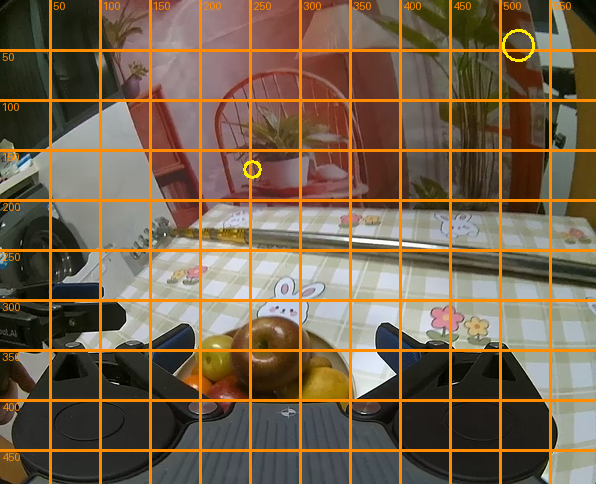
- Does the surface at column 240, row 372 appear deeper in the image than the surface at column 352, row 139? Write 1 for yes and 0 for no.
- 0
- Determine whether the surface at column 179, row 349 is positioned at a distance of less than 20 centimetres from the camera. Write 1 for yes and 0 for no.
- 1
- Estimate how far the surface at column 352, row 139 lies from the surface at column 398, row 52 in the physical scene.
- 25.8 centimetres.
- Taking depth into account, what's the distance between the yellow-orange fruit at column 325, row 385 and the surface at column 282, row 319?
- 6.5 centimetres.
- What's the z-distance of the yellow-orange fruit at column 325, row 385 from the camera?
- 20.6 centimetres.
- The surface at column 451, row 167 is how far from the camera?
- 57.4 centimetres.
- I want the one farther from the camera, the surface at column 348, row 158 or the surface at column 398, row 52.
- The surface at column 348, row 158.
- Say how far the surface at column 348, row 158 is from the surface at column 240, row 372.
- 62.3 centimetres.
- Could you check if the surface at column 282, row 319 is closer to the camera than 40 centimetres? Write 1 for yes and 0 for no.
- 1
